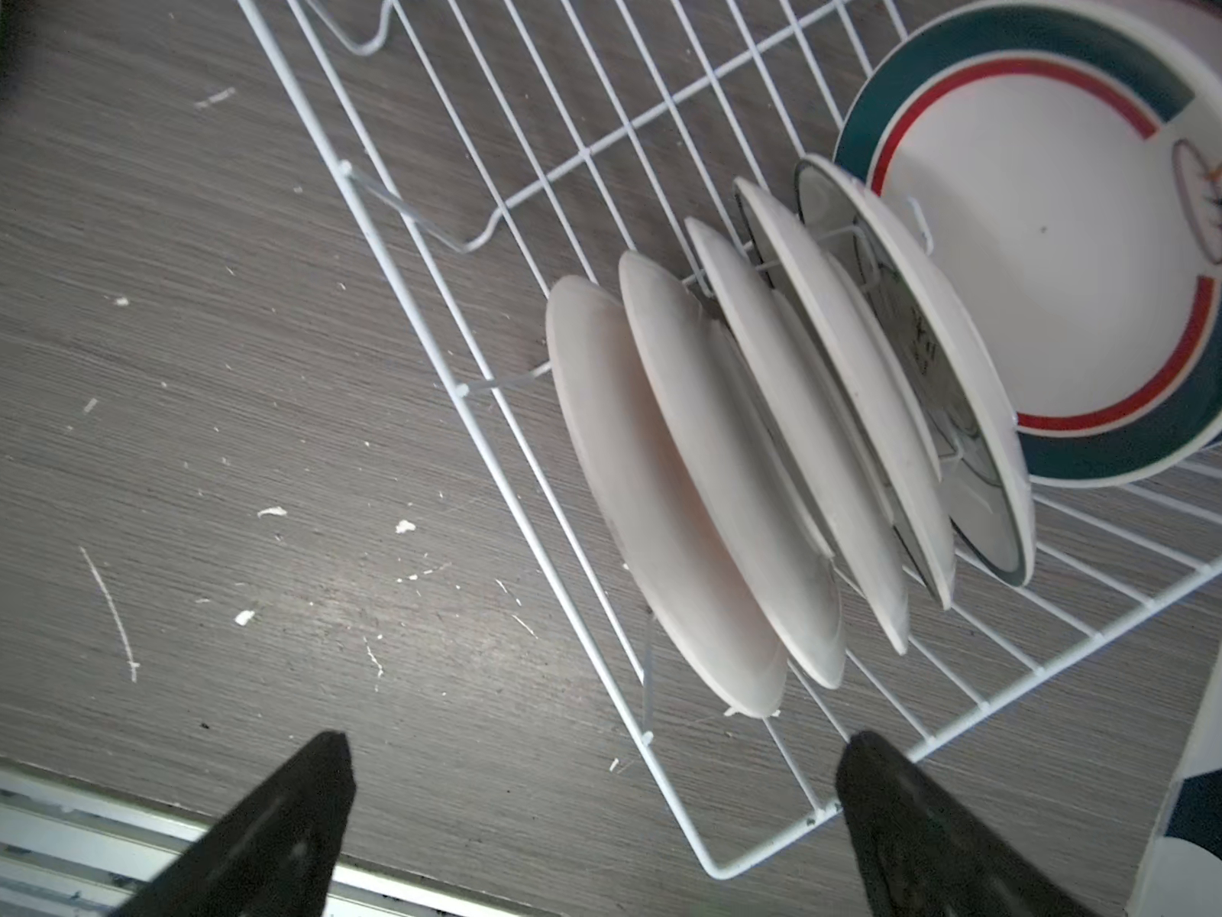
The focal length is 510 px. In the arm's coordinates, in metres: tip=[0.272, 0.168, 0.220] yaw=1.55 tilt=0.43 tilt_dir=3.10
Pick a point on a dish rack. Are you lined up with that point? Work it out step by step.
Dish rack: pixel (824, 36)
Going straight down, the gripper lands at: (606, 543)
Error right in the image: about 0.119 m
Error up in the image: about 0.266 m
Image right, in the arm's axes = (cos(yaw), sin(yaw)) = (cos(1.55), sin(1.55)) = (0.021, 1.000)
Image up, in the arm's axes = (-sin(yaw), cos(yaw)) = (-1.000, 0.021)
Move = error right * image right + error up * image up = 0.119 * (0.021, 1.000) + 0.266 * (-1.000, 0.021) = (-0.264, 0.125) m
New position = tip + move = (0.272, 0.168) + (-0.264, 0.125) = (0.008, 0.293) m
Distance to move = sqrt((-0.264)^2 + 0.125^2) = 0.292 m
Lined up (within 0.02 m)? 0.292 >= 0.02, so no
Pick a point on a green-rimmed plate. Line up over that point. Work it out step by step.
Green-rimmed plate: pixel (1053, 141)
Going straight down, the gripper lands at: (606, 543)
Error right in the image: about 0.155 m
Error up in the image: about 0.154 m
Image right, in the arm's axes = (cos(yaw), sin(yaw)) = (cos(1.55), sin(1.55)) = (0.021, 1.000)
Image up, in the arm's axes = (-sin(yaw), cos(yaw)) = (-1.000, 0.021)
Move = error right * image right + error up * image up = 0.155 * (0.021, 1.000) + 0.154 * (-1.000, 0.021) = (-0.151, 0.158) m
New position = tip + move = (0.272, 0.168) + (-0.151, 0.158) = (0.121, 0.326) m
Distance to move = sqrt((-0.151)^2 + 0.158^2) = 0.219 m
Lined up to begin with (within 0.02 m)? 0.219 >= 0.02, so no
